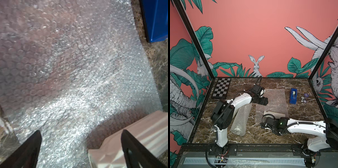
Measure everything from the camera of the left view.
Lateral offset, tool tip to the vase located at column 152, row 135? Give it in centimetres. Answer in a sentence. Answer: The side offset from the fingertips to the vase located at column 152, row 135 works out to 12.9 cm to the right.
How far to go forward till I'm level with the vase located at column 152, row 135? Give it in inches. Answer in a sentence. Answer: Only counting the approach direction, the vase located at column 152, row 135 is forward of the fingertip plane by 1.9 in.
